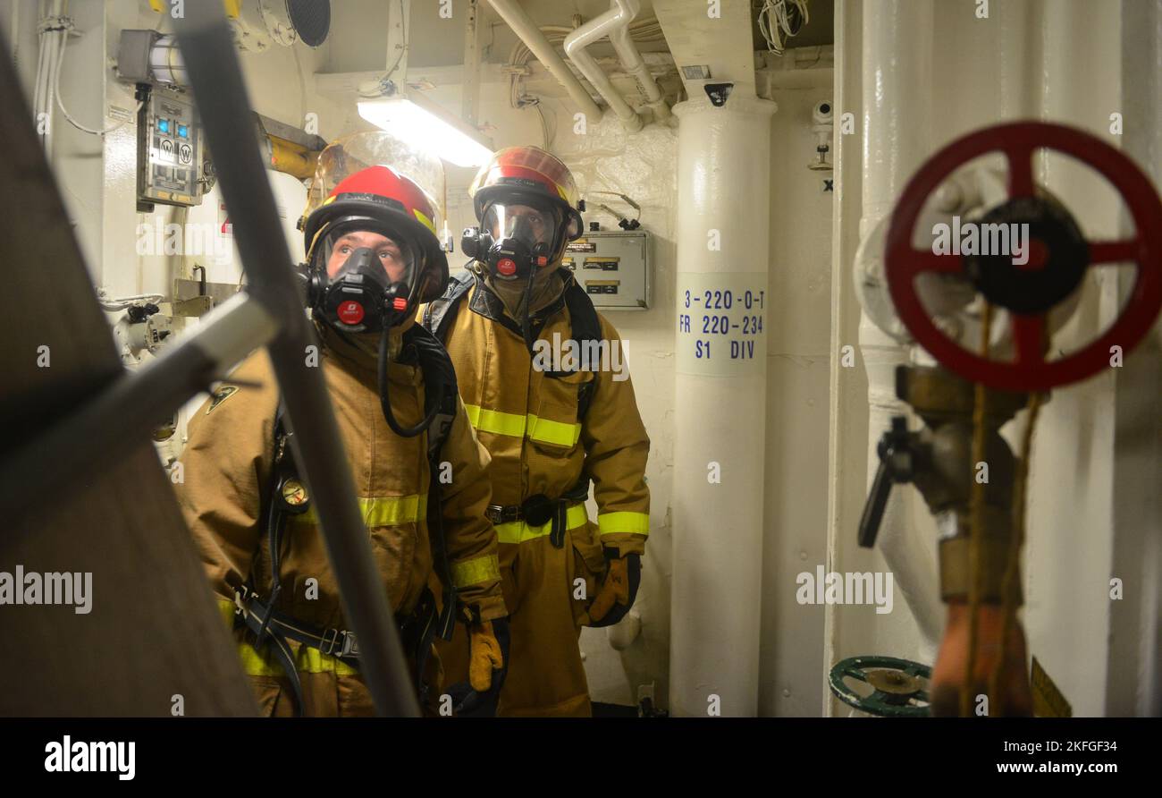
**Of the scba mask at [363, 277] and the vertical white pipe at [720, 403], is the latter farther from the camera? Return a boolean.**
true

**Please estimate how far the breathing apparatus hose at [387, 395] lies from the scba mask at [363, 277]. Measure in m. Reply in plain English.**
Measured in 3D, the distance from the breathing apparatus hose at [387, 395] to the scba mask at [363, 277] is 0.248 m.

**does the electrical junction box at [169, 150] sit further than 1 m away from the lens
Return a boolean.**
true

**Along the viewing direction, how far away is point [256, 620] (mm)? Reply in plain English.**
Looking through the camera, point [256, 620] is about 1599 mm away.

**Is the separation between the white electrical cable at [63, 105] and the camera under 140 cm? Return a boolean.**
false

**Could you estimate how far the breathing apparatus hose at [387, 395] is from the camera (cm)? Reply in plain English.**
The z-distance from the camera to the breathing apparatus hose at [387, 395] is 164.5 cm.

